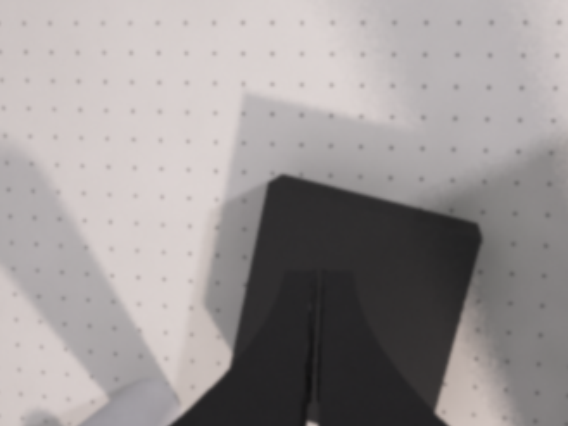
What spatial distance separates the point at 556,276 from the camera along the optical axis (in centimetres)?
37.7

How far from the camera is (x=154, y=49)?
1.349ft

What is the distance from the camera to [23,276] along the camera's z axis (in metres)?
0.478

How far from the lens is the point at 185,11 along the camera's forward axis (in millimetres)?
400

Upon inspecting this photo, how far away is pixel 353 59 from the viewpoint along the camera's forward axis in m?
0.378

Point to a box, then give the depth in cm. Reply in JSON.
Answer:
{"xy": [387, 263], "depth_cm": 36.4}

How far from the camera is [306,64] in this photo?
387 millimetres

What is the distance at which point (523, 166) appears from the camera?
366 millimetres

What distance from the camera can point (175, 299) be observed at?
450mm
